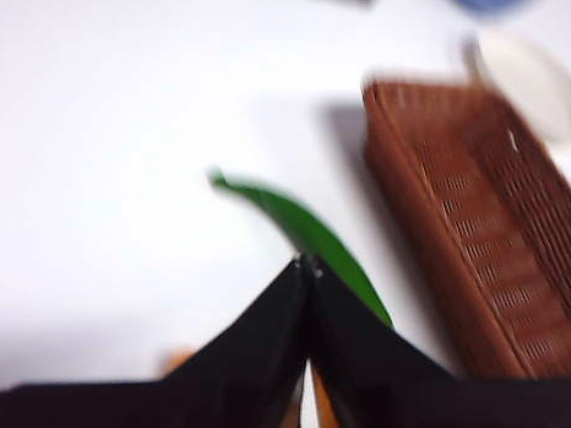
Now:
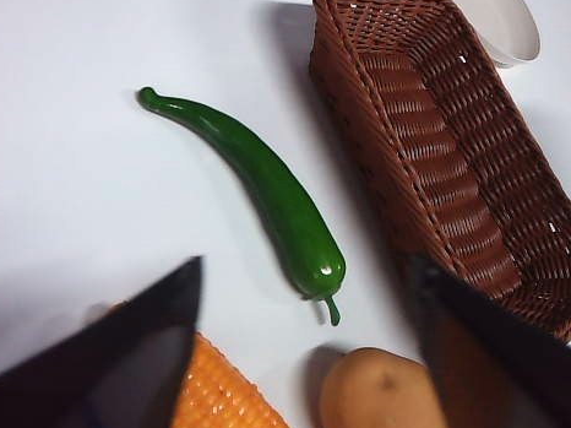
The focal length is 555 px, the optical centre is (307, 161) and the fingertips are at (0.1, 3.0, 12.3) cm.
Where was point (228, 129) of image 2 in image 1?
[288, 209]
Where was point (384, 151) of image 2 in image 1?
[432, 228]
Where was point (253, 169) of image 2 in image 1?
[309, 243]
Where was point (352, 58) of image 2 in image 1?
[400, 146]
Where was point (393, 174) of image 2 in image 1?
[442, 248]
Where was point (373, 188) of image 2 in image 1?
[425, 261]
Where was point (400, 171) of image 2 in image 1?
[448, 245]
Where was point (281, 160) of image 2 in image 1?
[336, 235]
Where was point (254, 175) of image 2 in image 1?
[310, 249]
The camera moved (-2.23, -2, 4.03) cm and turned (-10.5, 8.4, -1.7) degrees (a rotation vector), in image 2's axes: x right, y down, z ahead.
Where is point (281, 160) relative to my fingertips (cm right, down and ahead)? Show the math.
In image 1: (336, 235)
Lens distortion: small
With the camera's turn undone = (336, 235) rotated by (10.5, -8.4, 1.7) degrees = (254, 132)
Shift in y = 132 - 160 = -28 px
Pixels from centre = 132 - 161 = -29 px
Depth = (focal length × move down - pixels from centre × move ahead) / shift = (555 × (-2) - (-29) × 4.03) / (-28) = (-1110 - (-116.87)) / (-28) = -993.13 / (-28) = 35.5 cm
Right of the camera = (x - centre x) × depth / focal length = (281 - 307) × 35.5 / 555 = -1.7 cm
Down from the camera = (y - centre y) × depth / focal length = (160 - 161) × 35.5 / 555 = -0.1 cm
From the fingertips = (right, down, depth) - fingertips = (-1.7, -0.1, 35.5) - (0.1, 3.0, 12.3) = (-1.8, -3.1, 23.2) cm
Would closing now pinch that exact spot? no
